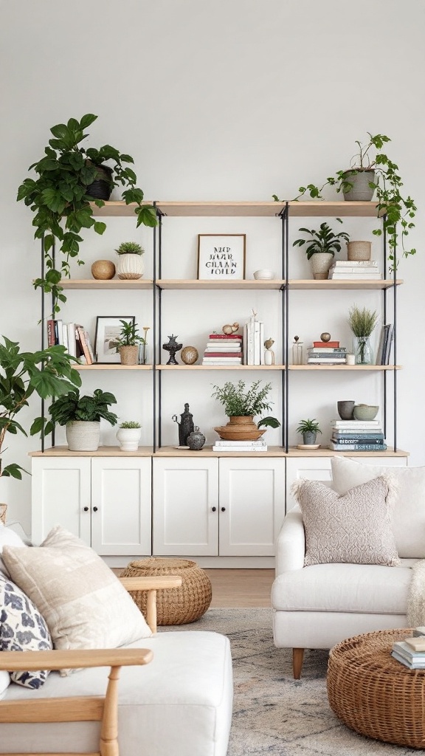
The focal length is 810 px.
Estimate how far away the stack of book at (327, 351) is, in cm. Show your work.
Endpoints: (307, 352), (347, 352)
Actual size ≈ 25.3 cm
Apparent size = 347 − 307 = 40 px
Distance = focal length × actual size / apparent size = 810 × 25.3 / 40 = 512.3 cm
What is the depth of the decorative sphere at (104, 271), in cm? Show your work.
Endpoints: (90, 270), (115, 270)
Actual size ≈ 16.0 cm
Apparent size = 115 − 90 = 25 px
Distance = focal length × actual size / apparent size = 810 × 16.0 / 25 = 518.4 cm
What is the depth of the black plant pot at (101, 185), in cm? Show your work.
Endpoints: (99, 164), (99, 200)
Actual size ≈ 22.6 cm
Apparent size = 200 − 164 = 36 px
Distance = focal length × actual size / apparent size = 810 × 22.6 / 36 = 508.5 cm
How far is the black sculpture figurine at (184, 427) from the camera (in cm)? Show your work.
Endpoints: (186, 402), (181, 446)
Actual size ≈ 28.4 cm
Apparent size = √((186 − 181)² + (446 − 402)²) = 44 px
Distance = focal length × actual size / apparent size = 810 × 28.4 / 44 = 522.8 cm
